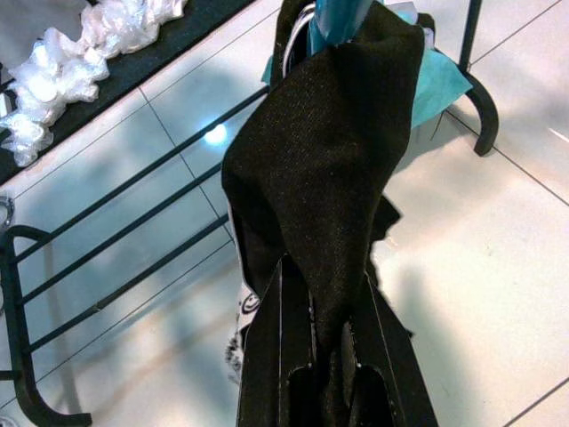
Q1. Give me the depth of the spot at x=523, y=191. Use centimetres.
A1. approximately 65.7 cm

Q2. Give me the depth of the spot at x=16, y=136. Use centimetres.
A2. approximately 98.3 cm

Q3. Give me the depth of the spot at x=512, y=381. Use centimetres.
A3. approximately 56.3 cm

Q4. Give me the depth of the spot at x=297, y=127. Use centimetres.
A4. approximately 8.9 cm

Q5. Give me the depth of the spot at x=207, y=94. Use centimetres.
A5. approximately 89.2 cm

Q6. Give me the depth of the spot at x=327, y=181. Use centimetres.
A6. approximately 8.1 cm

